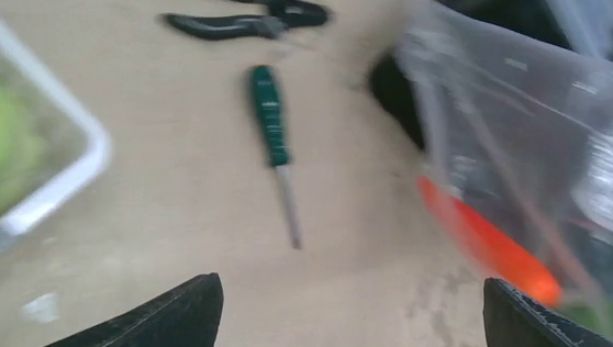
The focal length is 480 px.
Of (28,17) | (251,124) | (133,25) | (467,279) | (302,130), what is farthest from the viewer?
(467,279)

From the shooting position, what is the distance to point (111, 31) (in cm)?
37.5

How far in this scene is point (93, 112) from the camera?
354mm

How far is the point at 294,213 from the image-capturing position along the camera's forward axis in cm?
42.9

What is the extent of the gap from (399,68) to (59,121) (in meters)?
0.31

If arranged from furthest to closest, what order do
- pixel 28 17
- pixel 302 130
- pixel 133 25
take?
pixel 302 130, pixel 133 25, pixel 28 17

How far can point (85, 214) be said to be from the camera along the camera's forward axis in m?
0.34

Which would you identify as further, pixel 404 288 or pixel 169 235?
pixel 404 288

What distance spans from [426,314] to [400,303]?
4.4 centimetres

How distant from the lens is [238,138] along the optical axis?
41.4 centimetres

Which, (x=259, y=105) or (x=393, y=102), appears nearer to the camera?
(x=259, y=105)

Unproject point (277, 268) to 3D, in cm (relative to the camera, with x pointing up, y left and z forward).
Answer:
(-8.1, 2.4, 40.8)

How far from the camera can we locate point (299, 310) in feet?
1.35

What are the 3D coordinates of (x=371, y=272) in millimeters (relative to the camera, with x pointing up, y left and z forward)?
(-100, -66, 466)

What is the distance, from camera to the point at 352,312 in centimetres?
44.2

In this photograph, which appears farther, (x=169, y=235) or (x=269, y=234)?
(x=269, y=234)

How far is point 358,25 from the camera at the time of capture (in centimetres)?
53.4

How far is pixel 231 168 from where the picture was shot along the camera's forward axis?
0.40 m

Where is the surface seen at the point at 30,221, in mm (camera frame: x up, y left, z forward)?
(-23, 129, 242)

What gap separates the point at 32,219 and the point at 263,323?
0.20 meters

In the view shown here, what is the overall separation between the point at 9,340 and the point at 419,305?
35.8 centimetres

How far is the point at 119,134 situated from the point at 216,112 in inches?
3.14

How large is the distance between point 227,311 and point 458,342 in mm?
290
